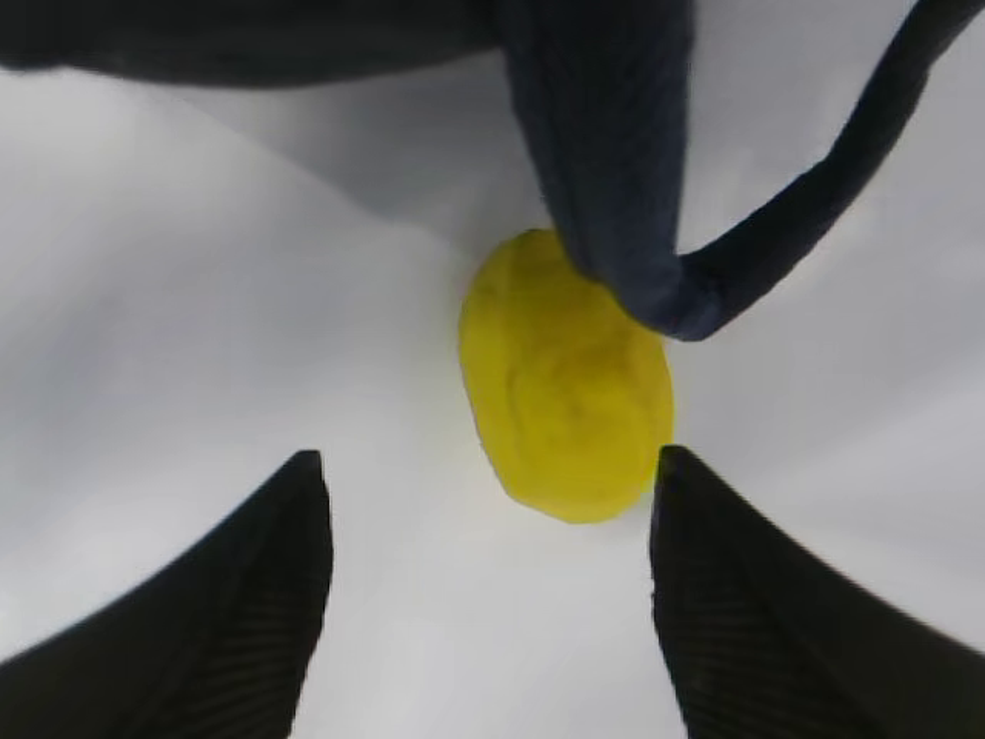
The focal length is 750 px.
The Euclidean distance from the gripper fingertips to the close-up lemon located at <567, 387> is six centimetres.
